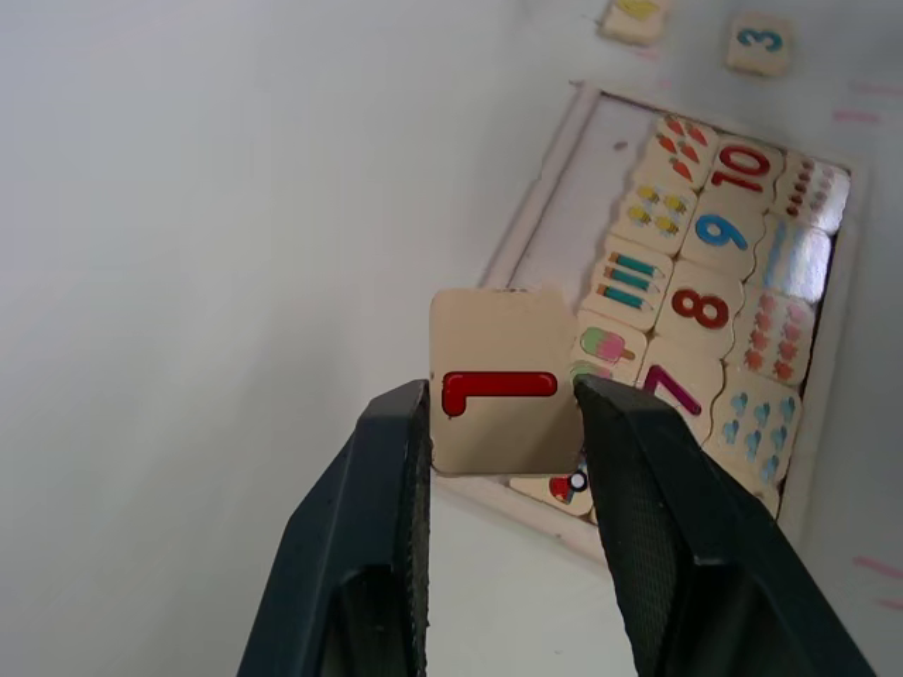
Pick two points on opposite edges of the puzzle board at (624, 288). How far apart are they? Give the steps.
Actual size ≈ 12.9 cm
Edges: (500, 249), (833, 355)
Size in pixels = √((833 − 500)² + (355 − 249)²) = 349 px
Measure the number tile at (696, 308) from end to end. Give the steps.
Actual size ≈ 2.5 cm
Edges: (665, 298), (732, 320)
Size in pixels = √((732 − 665)² + (320 − 298)²) = 71 px
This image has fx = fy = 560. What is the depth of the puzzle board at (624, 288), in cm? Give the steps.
Depth = focal length × actual size / size in pixels = 560 × 12.9 / 349 = 20.7 cm
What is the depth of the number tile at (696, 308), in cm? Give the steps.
Depth = focal length × actual size / size in pixels = 560 × 2.5 / 71 = 19.7 cm
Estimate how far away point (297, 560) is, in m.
0.061
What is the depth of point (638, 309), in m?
0.205
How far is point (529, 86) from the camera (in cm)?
25.9
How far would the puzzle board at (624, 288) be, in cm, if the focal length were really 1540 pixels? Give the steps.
Depth = focal length × actual size / size in pixels = 1540 × 12.9 / 349 = 56.9 cm
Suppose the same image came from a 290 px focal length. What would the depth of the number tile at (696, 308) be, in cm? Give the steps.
Depth = focal length × actual size / size in pixels = 290 × 2.5 / 71 = 10.2 cm
